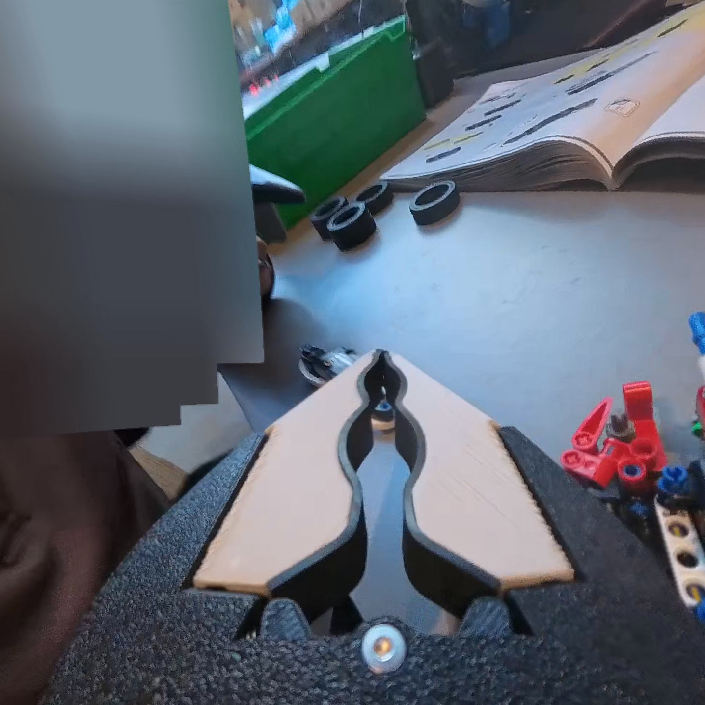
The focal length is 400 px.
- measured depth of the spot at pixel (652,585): 0.06 m
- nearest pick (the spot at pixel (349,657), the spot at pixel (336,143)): the spot at pixel (349,657)
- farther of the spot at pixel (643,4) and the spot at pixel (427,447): the spot at pixel (643,4)
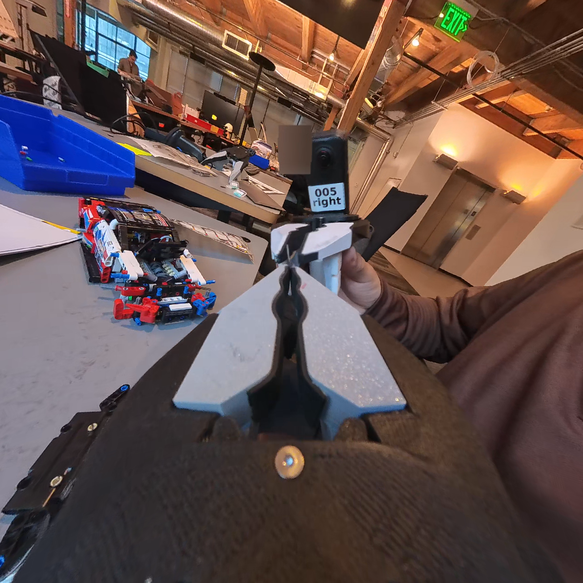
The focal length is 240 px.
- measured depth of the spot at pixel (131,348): 0.25 m
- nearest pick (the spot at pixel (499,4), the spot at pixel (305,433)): the spot at pixel (305,433)
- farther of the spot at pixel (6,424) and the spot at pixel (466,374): the spot at pixel (466,374)
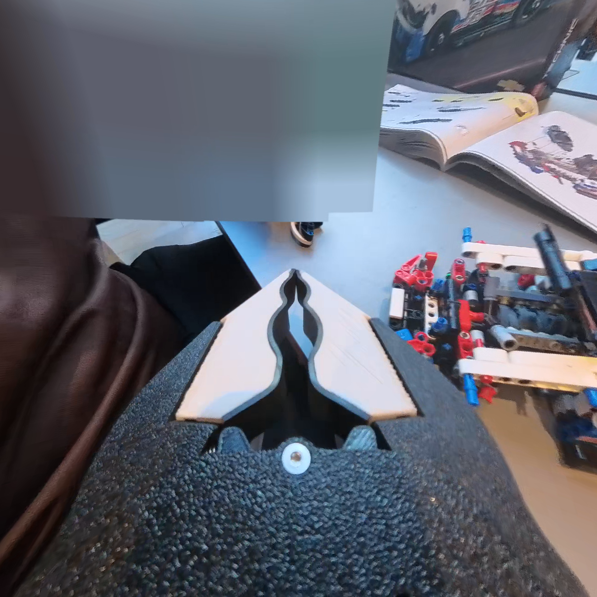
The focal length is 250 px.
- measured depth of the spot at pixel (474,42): 0.41 m
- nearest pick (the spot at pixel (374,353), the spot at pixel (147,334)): the spot at pixel (374,353)
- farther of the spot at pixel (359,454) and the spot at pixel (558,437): the spot at pixel (558,437)
